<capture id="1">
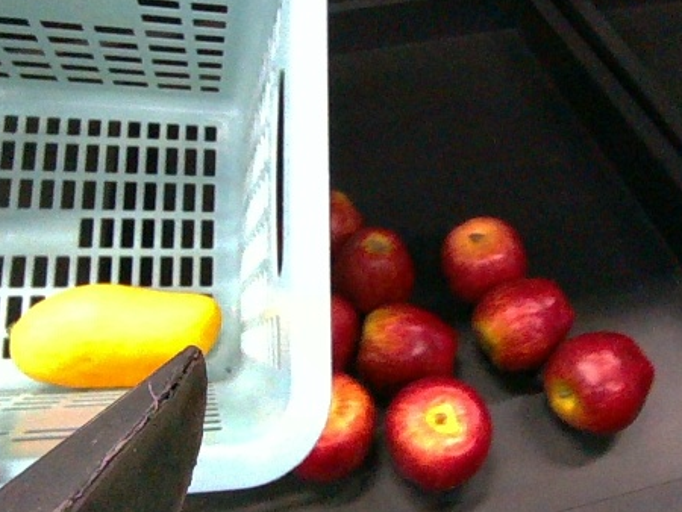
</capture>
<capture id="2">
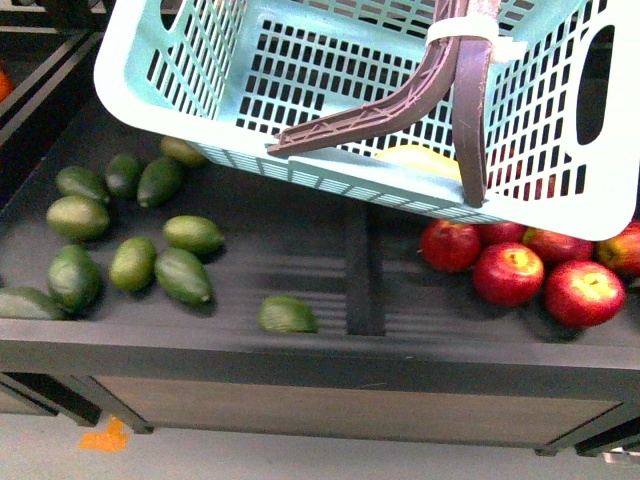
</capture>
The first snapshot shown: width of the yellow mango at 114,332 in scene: 0.060 m
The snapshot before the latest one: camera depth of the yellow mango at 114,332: 0.347 m
